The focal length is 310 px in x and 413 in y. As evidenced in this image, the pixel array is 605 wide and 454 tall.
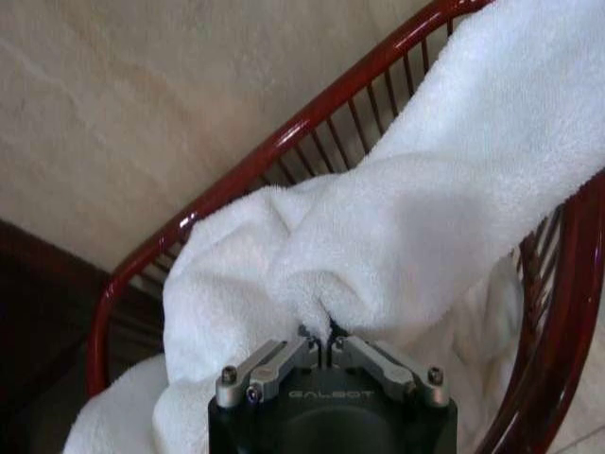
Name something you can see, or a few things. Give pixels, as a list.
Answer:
- towel [397,237]

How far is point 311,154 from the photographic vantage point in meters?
0.285
